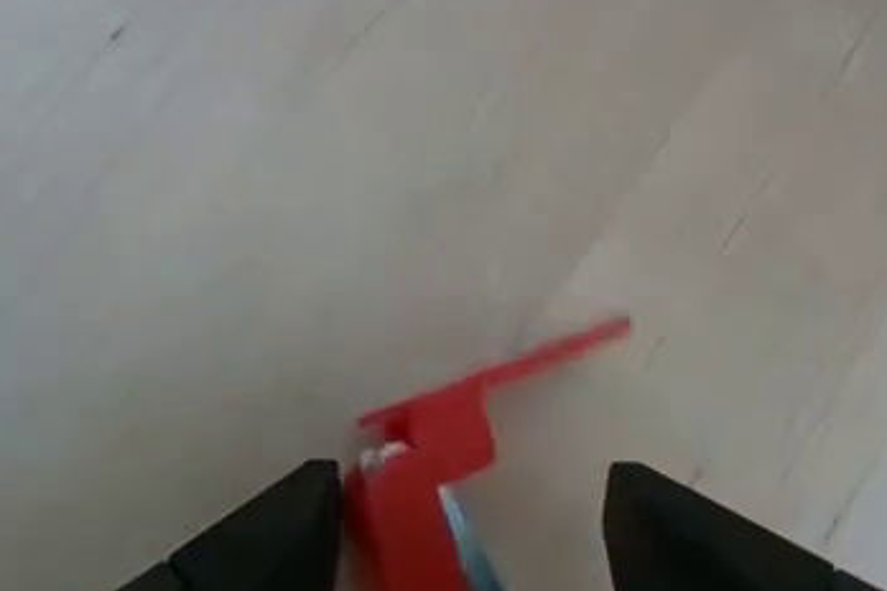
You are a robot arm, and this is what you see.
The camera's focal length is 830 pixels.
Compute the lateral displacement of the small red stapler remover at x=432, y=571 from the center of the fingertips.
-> Left 5 millimeters
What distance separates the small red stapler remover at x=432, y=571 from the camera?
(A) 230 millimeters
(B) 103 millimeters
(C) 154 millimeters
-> (B)
